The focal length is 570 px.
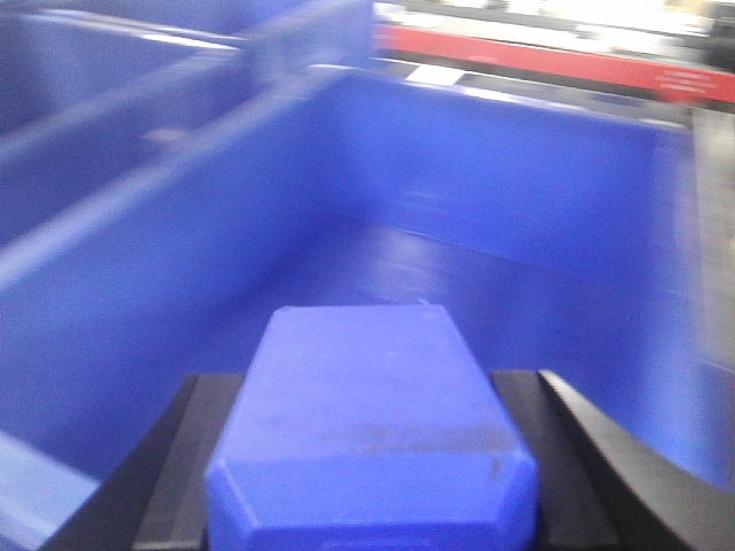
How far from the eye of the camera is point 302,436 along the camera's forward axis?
0.244ft

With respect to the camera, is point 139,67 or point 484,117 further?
point 139,67

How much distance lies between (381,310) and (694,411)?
192mm

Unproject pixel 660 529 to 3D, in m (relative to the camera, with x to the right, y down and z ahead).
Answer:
(0.033, 0.031, 0.065)

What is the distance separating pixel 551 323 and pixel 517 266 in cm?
8.7

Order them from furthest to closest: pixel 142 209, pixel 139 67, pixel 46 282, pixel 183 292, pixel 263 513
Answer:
pixel 139 67, pixel 183 292, pixel 142 209, pixel 46 282, pixel 263 513

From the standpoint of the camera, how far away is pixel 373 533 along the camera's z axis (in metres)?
0.062

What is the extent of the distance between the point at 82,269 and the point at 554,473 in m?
0.310

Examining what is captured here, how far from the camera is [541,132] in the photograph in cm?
52.5

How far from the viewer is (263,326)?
0.485 meters

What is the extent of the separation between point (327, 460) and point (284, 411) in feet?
0.043

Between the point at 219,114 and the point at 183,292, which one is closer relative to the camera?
the point at 183,292

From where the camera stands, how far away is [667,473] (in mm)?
77

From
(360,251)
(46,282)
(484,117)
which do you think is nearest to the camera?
(46,282)

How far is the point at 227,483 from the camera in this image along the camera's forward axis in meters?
0.067

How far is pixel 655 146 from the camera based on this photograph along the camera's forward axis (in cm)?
48.3

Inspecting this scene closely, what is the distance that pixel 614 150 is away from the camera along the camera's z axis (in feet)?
1.648

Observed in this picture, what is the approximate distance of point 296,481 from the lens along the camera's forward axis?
0.067m

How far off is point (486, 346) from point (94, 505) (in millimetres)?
434

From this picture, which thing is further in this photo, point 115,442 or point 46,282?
point 115,442

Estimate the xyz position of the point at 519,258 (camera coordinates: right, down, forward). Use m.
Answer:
(0.156, 0.003, 0.584)

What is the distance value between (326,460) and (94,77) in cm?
73.0

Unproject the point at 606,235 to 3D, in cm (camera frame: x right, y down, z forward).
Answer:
(22.2, -1.8, 52.9)
